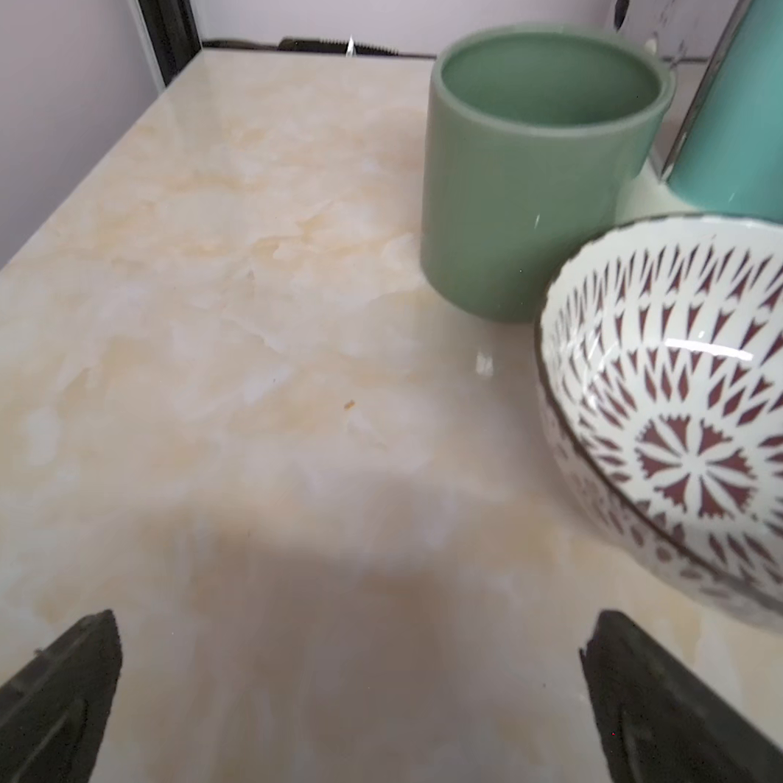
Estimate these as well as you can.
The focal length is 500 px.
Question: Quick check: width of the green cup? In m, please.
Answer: I'd say 0.070 metres.

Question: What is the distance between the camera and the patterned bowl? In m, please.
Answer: Around 0.147 metres.

